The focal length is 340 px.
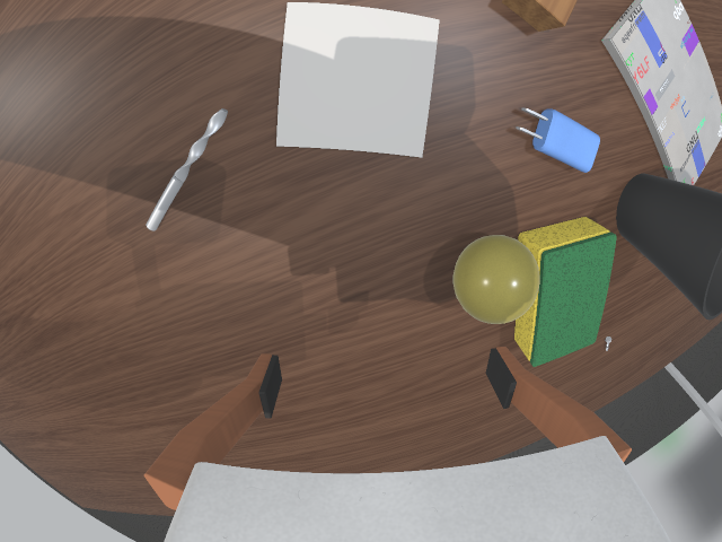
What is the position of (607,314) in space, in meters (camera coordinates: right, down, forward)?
(0.248, 0.044, 0.274)

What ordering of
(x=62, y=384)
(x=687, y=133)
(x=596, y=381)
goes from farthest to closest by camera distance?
(x=596, y=381) → (x=62, y=384) → (x=687, y=133)

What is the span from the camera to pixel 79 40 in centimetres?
12.3

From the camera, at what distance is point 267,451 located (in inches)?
12.40

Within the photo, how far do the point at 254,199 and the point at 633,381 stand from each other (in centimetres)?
51.7

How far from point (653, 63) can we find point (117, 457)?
2.328ft

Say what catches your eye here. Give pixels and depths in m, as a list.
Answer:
- ball [496, 279]: 0.177 m
- plug [564, 139]: 0.173 m
- sponge [565, 288]: 0.202 m
- book [668, 84]: 0.159 m
- cup [692, 237]: 0.139 m
- tile [355, 78]: 0.163 m

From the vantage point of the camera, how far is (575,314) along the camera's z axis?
21.6 cm

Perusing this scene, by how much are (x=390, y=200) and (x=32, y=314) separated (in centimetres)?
34.3

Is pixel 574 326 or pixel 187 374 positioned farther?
pixel 187 374

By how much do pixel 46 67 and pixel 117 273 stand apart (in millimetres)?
164

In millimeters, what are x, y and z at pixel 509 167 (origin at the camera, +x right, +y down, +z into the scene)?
(97, -67, 198)

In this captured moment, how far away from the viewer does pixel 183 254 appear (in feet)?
0.668

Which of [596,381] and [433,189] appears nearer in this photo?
[433,189]

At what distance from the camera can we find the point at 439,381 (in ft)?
0.929

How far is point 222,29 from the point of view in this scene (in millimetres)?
142

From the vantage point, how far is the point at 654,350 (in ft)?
1.068

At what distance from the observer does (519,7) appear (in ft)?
0.457
